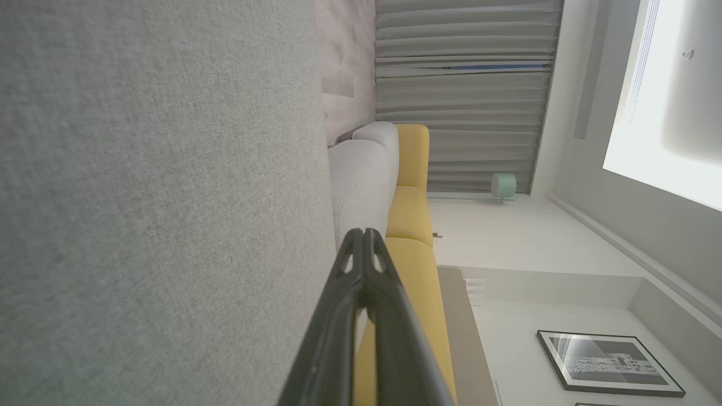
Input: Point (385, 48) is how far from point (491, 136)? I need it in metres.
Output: Roughly 1.66 meters.
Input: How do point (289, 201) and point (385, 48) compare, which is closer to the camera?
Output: That's point (289, 201).
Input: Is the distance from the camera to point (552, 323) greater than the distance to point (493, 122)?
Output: no
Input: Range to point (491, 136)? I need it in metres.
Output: Looks like 3.40 meters.
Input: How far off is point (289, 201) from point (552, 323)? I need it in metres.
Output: It comes to 2.13 meters.
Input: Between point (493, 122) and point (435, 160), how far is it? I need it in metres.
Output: 0.82 meters
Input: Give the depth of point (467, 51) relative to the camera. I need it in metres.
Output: The depth is 3.11 meters.
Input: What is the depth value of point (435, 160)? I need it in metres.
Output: It's roughly 3.62 meters from the lens.
